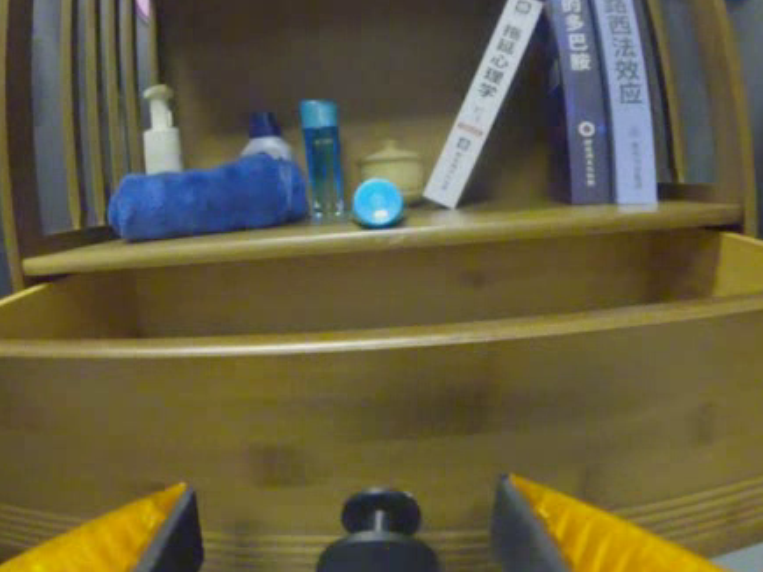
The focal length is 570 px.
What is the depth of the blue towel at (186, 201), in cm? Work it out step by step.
Real span ≈ 17.4 cm
Endpoints: (107, 213), (305, 184)
Apparent span = √((305 − 107)² + (213 − 184)²) = 200 px
Distance from the camera = focal length × real span / apparent span = 570 × 17.4 / 200 = 49.6 cm
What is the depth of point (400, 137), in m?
0.704
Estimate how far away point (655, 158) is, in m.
0.453
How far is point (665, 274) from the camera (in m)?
0.423
